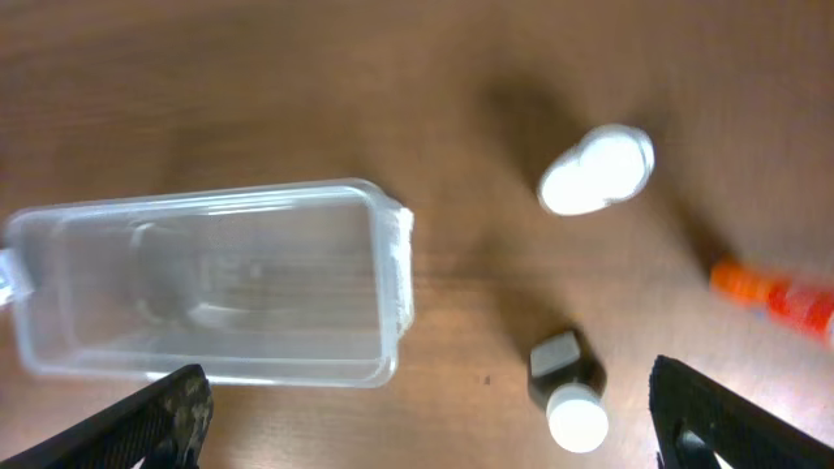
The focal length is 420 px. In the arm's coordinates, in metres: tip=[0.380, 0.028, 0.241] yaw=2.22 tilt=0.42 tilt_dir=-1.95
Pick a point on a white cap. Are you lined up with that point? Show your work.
White cap: pixel (577, 417)
Spot straight below the gripper: (486, 255)
Gap right in the image ≈ 0.057 m
Gap up in the image ≈ -0.074 m
Image right, in the arm's axes = (cos(yaw), sin(yaw)) = (cos(2.22), sin(2.22)) = (-0.605, 0.797)
Image up, in the arm's axes = (-sin(yaw), cos(yaw)) = (-0.797, -0.605)
Move = gap right · image right + gap up · image up = 0.057 · (-0.605, 0.797) + (-0.074) · (-0.797, -0.605) = (0.024, 0.090) m
Goal = tip + move = (0.380, 0.028) + (0.024, 0.090) = (0.404, 0.118) m
Length of the move = √(0.024² + 0.090²) = 0.093 m
Lined up (within 0.02 m)? 0.093 ≥ 0.02, so no
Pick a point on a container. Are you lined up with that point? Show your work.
Container: pixel (241, 280)
Spot straight below the gripper: (486, 255)
Gap right in the image ≈ -0.230 m
Gap up in the image ≈ -0.033 m
Image right, in the arm's axes = (cos(yaw), sin(yaw)) = (cos(2.22), sin(2.22)) = (-0.605, 0.797)
Image up, in the arm's axes = (-sin(yaw), cos(yaw)) = (-0.797, -0.605)
Move = gap right · image right + gap up · image up = -0.230 · (-0.605, 0.797) + (-0.033) · (-0.797, -0.605) = (0.165, -0.163) m
Goal = tip + move = (0.380, 0.028) + (0.165, -0.163) = (0.545, -0.135) m
Length of the move = √(0.165² + (-0.163)²) = 0.232 m
Lined up (within 0.02 m)? 0.232 ≥ 0.02, so no
